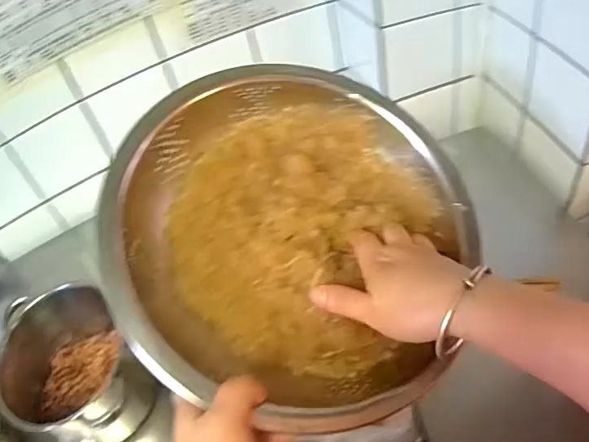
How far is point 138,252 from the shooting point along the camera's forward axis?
0.362 metres

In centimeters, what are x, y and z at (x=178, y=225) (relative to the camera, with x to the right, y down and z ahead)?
(-9.2, 0.2, 39.6)

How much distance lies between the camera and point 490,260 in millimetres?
821

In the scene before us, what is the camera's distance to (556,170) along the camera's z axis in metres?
0.749

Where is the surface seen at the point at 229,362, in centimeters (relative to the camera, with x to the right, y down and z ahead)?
(-5.0, 10.6, 36.9)

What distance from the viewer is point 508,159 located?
84.1 centimetres

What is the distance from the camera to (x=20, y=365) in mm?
616

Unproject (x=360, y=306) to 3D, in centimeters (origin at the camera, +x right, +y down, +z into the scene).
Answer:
(4.4, 5.8, 33.3)

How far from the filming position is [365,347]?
369 millimetres

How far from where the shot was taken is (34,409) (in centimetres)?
62.5

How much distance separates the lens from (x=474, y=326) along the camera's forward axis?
279 millimetres

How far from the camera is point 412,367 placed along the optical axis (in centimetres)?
33.7
